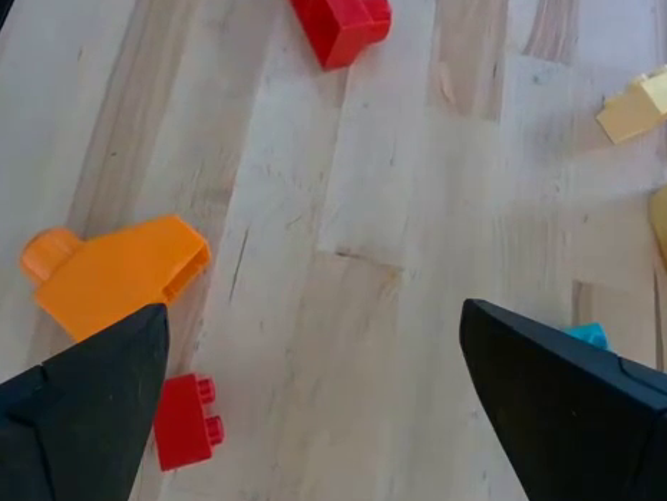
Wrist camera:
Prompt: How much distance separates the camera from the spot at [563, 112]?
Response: 27.8 centimeters.

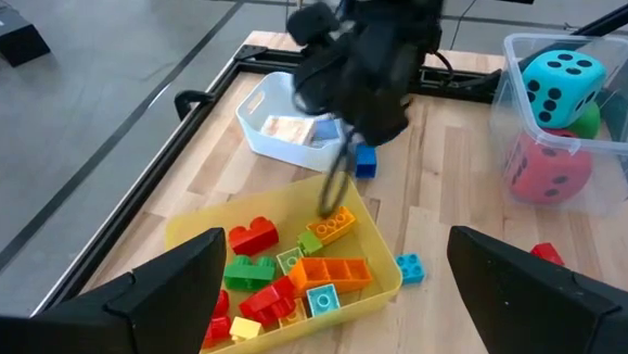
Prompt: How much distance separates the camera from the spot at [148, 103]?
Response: 222.6 centimeters.

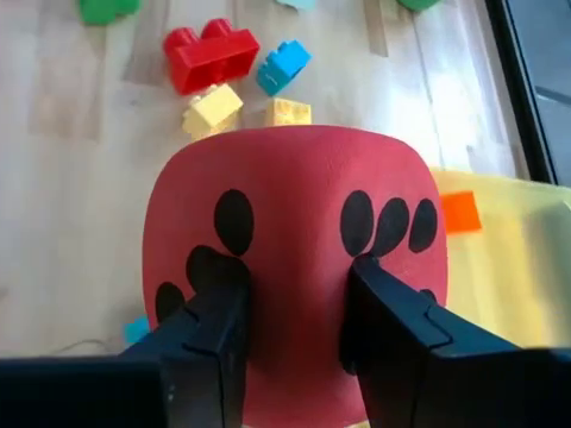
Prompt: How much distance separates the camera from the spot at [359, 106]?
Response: 36.1 centimeters.

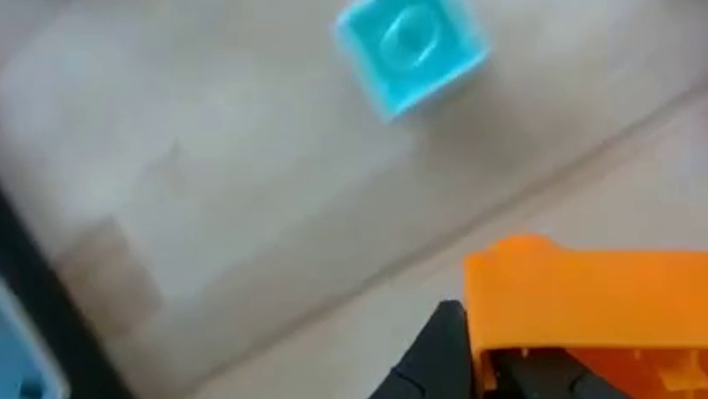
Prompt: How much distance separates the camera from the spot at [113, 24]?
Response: 20.5 centimeters.

